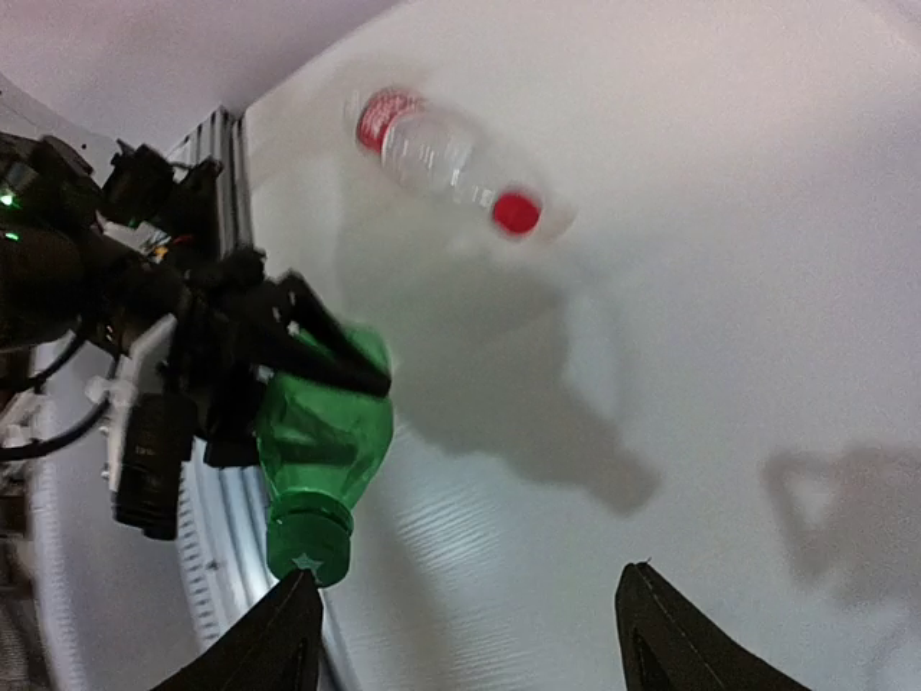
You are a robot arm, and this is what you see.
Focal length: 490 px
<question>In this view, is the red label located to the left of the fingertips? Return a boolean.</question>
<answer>true</answer>
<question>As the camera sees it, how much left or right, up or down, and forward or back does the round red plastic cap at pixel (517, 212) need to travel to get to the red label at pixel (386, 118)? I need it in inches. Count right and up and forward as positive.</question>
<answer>-3.8, 3.8, 2.1</answer>
